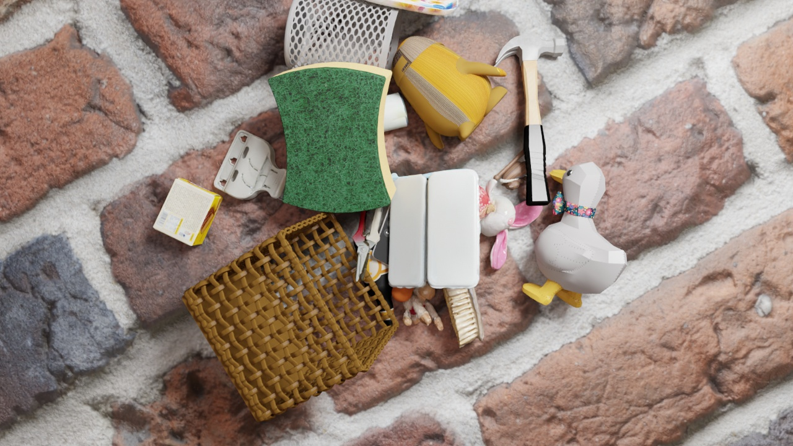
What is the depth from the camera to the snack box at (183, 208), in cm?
108.1
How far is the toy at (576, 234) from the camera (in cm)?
103.3
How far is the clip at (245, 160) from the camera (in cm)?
108.5
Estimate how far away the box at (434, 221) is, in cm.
100.5
